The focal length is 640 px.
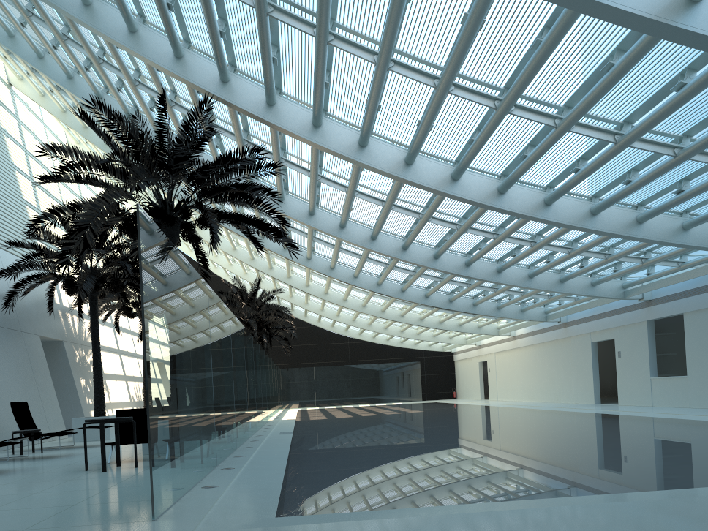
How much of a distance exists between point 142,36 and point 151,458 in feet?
33.0

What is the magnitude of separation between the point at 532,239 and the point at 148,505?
1302 centimetres

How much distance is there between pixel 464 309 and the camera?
24.9 m

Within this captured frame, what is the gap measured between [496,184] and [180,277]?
7703 millimetres

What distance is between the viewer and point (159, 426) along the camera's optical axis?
549 cm

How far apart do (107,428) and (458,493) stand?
44.8ft

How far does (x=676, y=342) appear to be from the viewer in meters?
21.0

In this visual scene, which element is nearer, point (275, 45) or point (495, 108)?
point (495, 108)

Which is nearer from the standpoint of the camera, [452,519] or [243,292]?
[452,519]

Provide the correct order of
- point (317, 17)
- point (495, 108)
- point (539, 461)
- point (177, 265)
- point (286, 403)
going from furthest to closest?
1. point (286, 403)
2. point (495, 108)
3. point (317, 17)
4. point (539, 461)
5. point (177, 265)

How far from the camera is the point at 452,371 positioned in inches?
1702

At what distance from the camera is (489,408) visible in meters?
25.2

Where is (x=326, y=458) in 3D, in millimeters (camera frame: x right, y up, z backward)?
(-429, -2975, -9595)

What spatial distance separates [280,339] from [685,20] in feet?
112

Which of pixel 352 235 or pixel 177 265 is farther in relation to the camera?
pixel 352 235

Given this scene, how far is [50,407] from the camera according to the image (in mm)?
18469

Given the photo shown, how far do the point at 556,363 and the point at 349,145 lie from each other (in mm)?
16967

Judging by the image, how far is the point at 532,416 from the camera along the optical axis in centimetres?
1790

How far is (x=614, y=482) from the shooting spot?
5962mm

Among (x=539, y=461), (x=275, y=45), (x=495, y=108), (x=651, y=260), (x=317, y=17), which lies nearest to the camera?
(x=539, y=461)

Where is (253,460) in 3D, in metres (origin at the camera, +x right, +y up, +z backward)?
(-1.58, -3.02, -9.61)

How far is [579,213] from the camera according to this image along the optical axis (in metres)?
13.0

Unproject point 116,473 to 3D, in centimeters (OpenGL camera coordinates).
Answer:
(-336, -290, -863)
